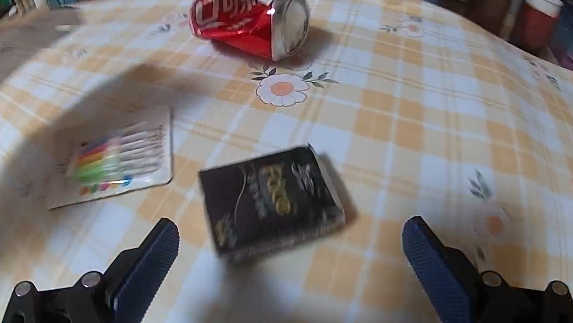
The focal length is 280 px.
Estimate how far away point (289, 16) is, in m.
0.196
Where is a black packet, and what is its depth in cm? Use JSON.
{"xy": [271, 202], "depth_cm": 13.0}
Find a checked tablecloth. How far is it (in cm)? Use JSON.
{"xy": [405, 106], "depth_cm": 19.8}
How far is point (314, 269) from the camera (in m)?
0.128
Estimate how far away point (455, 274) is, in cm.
6.7
